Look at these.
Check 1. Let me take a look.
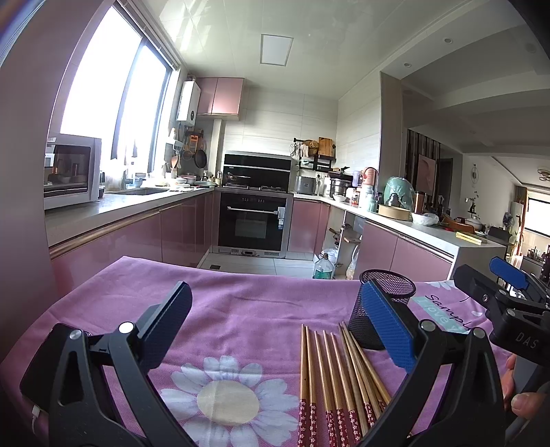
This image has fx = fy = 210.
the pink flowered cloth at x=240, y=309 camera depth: 0.3 metres
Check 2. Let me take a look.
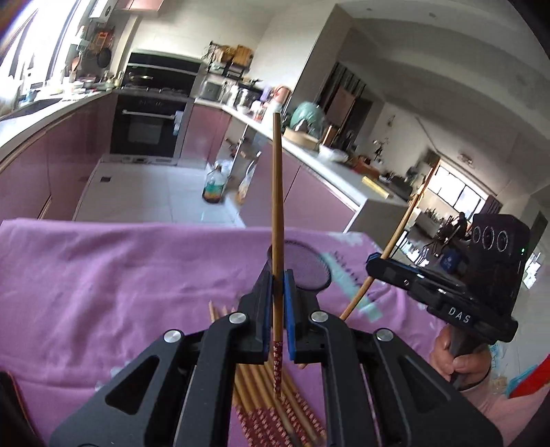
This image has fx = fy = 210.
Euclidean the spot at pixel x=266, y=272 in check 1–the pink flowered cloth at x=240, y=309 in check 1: 1.8 metres
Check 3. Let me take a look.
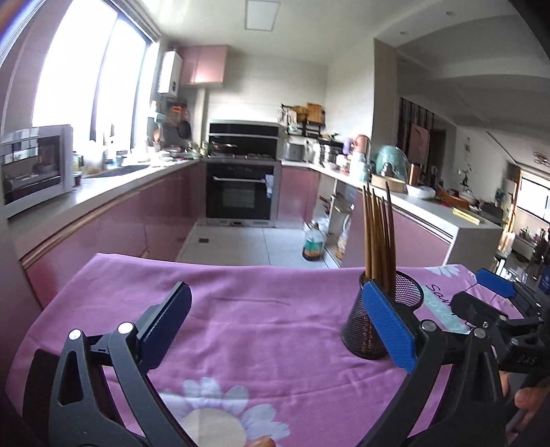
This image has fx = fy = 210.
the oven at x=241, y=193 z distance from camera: 2.3 metres
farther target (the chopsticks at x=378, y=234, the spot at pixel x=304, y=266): the spot at pixel x=304, y=266
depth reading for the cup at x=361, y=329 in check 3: 0.2 metres
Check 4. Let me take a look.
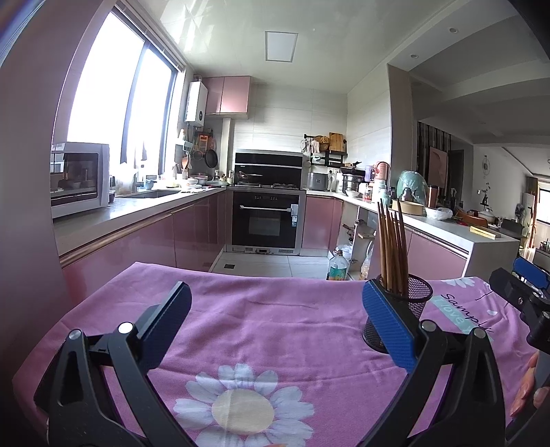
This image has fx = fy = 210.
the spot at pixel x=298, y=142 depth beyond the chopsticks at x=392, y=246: 2.4 metres
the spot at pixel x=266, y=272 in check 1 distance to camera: 2.1 metres
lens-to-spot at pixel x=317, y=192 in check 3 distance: 2.1 metres
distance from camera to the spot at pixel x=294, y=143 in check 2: 1.1 metres
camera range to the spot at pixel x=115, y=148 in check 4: 1.2 metres
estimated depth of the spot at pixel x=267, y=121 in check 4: 2.6 metres
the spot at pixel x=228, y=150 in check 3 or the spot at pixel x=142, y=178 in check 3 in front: the spot at pixel x=142, y=178 in check 3
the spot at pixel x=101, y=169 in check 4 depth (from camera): 0.5 metres
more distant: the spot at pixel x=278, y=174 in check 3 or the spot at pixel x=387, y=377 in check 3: the spot at pixel x=278, y=174 in check 3
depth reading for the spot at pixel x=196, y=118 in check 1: 2.4 metres
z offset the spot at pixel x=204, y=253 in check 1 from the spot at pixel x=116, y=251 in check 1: 1.5 metres
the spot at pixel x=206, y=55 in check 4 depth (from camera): 1.7 metres
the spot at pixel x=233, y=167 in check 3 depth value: 2.2 metres
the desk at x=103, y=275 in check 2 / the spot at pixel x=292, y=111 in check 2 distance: 1.8 metres
